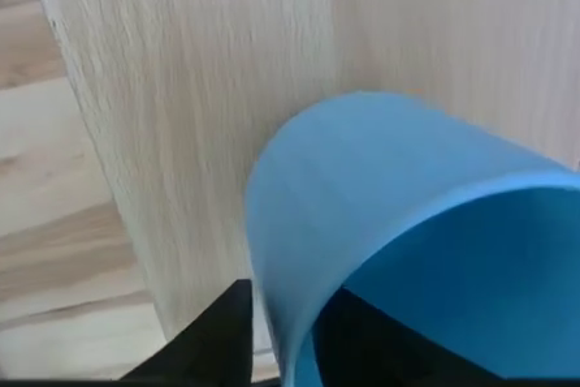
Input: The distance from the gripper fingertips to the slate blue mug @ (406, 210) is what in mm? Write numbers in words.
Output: Forty-one millimetres
